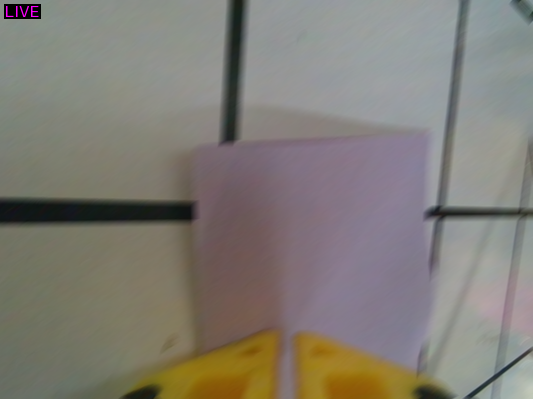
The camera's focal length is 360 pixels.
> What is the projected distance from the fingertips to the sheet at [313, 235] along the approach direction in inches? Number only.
0.6
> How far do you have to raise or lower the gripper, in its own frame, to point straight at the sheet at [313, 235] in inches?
1.0 up
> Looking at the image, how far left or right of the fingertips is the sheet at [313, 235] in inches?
0.3 right
